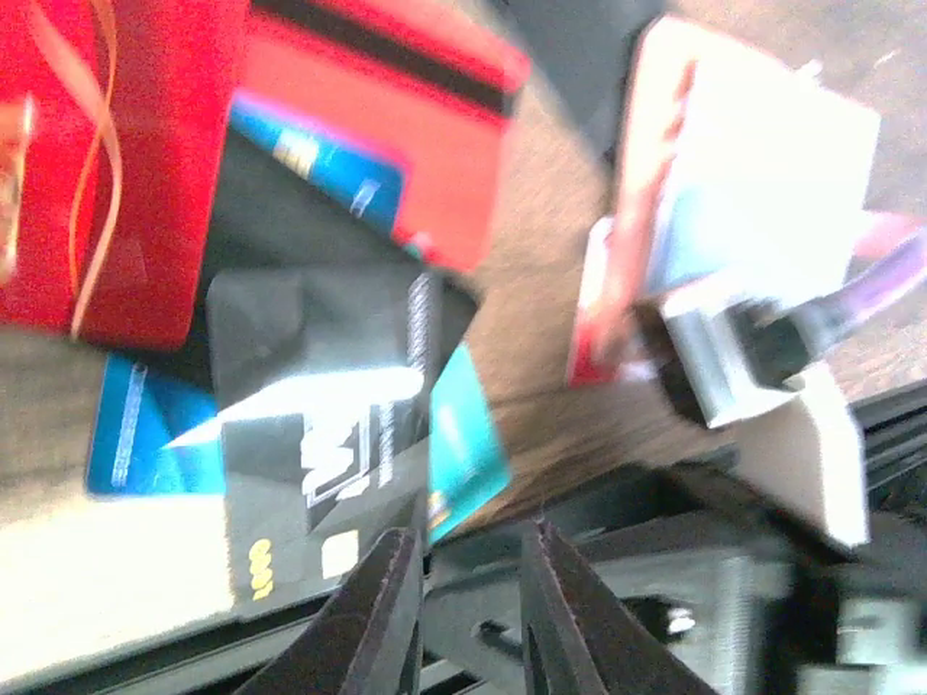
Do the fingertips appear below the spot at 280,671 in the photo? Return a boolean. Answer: false
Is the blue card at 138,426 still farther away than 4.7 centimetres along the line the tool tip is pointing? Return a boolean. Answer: false
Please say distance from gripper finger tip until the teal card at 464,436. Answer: 2.7 inches
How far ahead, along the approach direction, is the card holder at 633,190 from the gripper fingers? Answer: 4.2 inches
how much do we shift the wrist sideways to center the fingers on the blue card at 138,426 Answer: 2.6 inches to the left
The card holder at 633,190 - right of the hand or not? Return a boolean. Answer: true
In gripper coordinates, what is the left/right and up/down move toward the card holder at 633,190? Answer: 2.0 inches to the right, 1.7 inches up
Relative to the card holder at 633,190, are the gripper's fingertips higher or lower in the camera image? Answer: lower
